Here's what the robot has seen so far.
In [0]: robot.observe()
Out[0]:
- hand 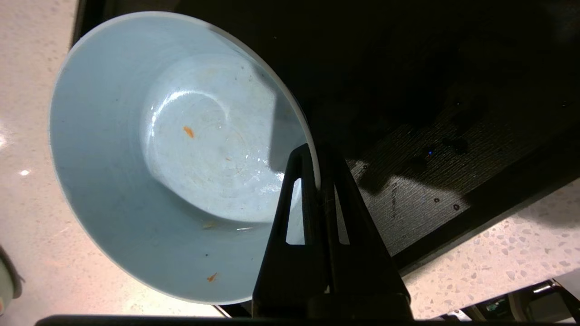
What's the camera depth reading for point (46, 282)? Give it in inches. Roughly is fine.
18 inches
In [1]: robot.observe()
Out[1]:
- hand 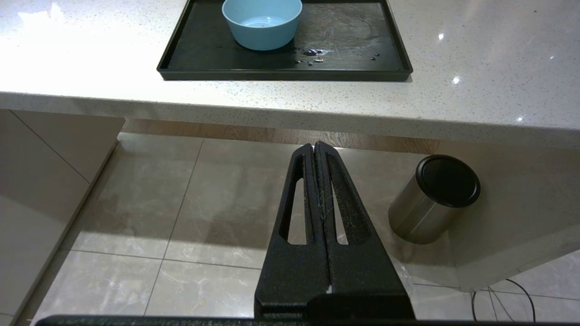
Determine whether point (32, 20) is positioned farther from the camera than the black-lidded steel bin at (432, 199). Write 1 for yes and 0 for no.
0
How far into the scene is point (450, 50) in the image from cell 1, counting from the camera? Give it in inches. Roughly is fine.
19 inches
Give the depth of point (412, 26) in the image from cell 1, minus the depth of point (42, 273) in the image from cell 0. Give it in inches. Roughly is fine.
3 inches
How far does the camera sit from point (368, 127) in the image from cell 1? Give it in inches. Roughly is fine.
16 inches
